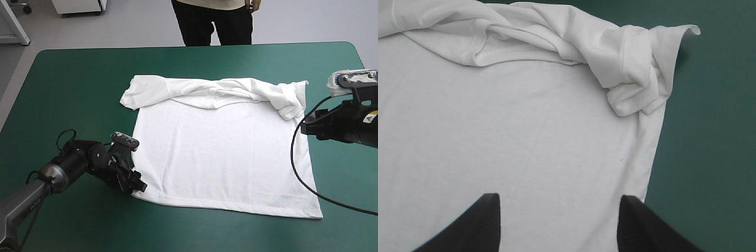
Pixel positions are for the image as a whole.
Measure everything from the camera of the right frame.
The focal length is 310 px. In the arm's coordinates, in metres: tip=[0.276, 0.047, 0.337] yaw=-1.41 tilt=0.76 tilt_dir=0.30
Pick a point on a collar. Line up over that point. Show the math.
Collar: at (513, 52)
Where the gripper would land: (583, 247)
Gap right in the picture: about -0.104 m
Gap up in the picture: about 0.283 m
Picture right, in the arm's axes = (cos(yaw), sin(yaw)) = (cos(-1.41), sin(-1.41)) = (0.160, -0.987)
Picture up, in the arm's axes = (-sin(yaw), cos(yaw)) = (0.987, 0.160)
Move = gap right * picture right + gap up * picture up = -0.104 * (0.160, -0.987) + 0.283 * (0.987, 0.160) = (0.263, 0.148) m
Target = tip + move = (0.276, 0.047) + (0.263, 0.148) = (0.539, 0.195) m
Distance to move = sqrt(0.263^2 + 0.148^2) = 0.302 m
Already lined up (within 0.02 m)? 0.302 >= 0.02, so no
